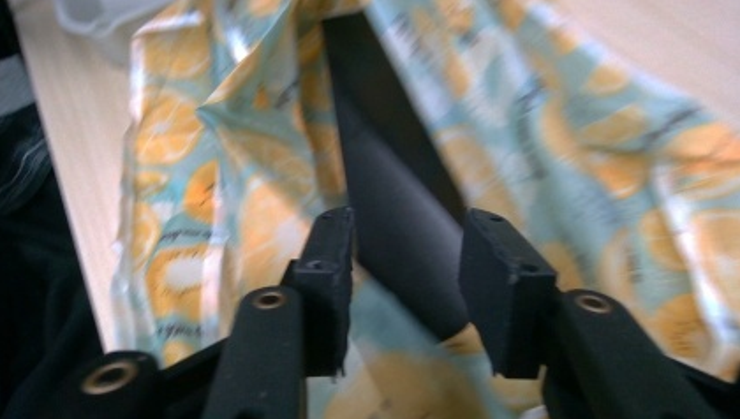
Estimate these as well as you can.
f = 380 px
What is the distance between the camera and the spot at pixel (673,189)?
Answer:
From where the picture was taken, the spot at pixel (673,189) is about 0.185m away.
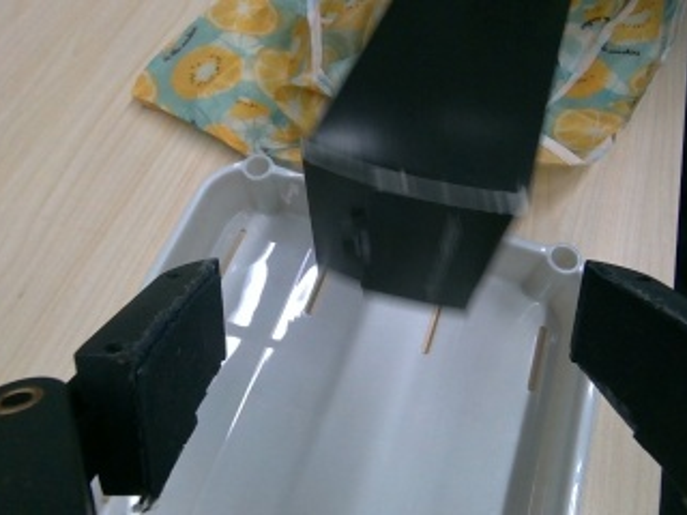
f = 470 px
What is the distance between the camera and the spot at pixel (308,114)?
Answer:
From where the picture was taken, the spot at pixel (308,114) is about 0.266m away.
